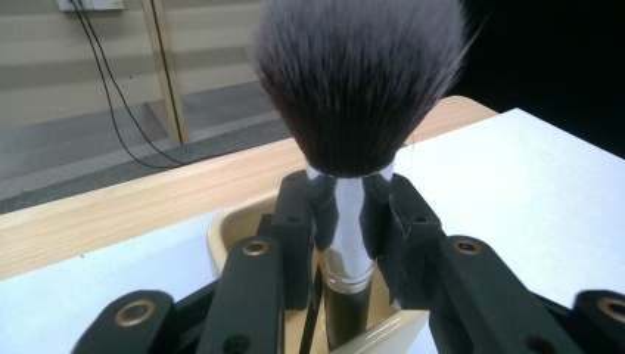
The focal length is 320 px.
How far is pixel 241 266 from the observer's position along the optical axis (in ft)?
0.213

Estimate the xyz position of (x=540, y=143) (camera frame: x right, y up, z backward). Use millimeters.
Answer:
(310, 46, -433)

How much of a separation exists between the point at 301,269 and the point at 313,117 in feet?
0.123

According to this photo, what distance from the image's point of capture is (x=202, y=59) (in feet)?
4.273

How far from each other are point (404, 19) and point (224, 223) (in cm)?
10.7

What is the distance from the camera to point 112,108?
3.899ft

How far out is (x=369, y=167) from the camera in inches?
3.07

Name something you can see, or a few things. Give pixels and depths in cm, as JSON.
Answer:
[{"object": "smooth cream cup", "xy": [223, 238], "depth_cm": 13.2}, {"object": "soft-bristled brush", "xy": [357, 81], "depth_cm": 6.5}]

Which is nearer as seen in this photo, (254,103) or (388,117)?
(388,117)

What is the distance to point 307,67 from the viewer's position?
6.5 cm

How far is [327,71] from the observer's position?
6.5 centimetres

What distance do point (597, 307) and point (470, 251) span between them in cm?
2.2

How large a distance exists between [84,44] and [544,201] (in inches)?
50.53

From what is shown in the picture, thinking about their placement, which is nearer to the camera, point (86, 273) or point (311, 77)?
point (311, 77)

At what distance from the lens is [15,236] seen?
0.270m

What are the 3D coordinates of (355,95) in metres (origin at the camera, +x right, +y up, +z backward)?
(0.009, 0.017, -0.067)

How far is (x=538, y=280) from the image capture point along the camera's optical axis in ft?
0.853

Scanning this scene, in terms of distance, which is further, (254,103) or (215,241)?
(254,103)
